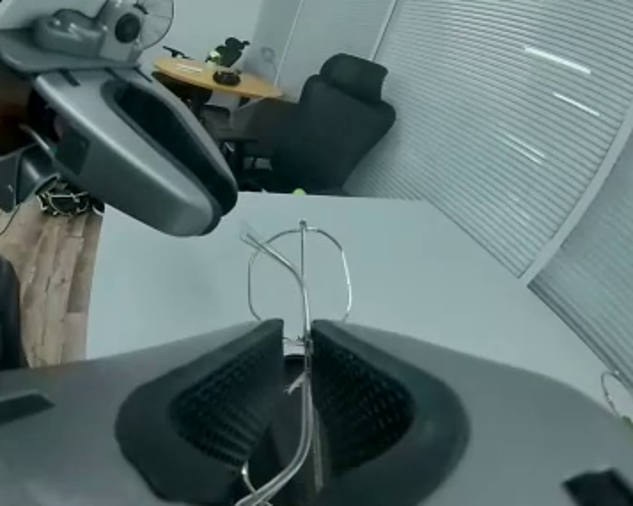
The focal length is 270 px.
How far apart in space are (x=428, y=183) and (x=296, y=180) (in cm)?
59.4

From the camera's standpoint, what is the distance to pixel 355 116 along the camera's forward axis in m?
1.004

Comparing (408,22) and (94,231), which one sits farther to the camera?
(94,231)

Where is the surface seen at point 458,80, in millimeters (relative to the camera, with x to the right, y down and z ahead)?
(519, -578, 755)

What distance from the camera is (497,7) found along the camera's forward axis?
0.556m

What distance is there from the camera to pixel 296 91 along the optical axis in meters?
1.588

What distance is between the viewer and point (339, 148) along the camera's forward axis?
1.073 metres

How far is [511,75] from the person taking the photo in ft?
2.000

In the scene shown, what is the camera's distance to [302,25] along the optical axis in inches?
56.44

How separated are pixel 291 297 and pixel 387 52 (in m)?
1.156

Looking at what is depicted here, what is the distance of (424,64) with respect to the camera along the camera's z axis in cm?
83.6

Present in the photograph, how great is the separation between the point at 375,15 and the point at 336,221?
1133 mm

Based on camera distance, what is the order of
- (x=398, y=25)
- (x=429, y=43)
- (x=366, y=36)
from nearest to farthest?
(x=429, y=43) → (x=398, y=25) → (x=366, y=36)

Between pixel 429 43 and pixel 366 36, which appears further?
pixel 366 36

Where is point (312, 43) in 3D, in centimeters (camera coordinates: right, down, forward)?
(-1.1, -132.6, 137.1)

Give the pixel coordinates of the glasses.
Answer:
[305,325]

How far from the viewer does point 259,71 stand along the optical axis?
2.030m

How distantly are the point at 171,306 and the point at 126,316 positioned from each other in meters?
0.055
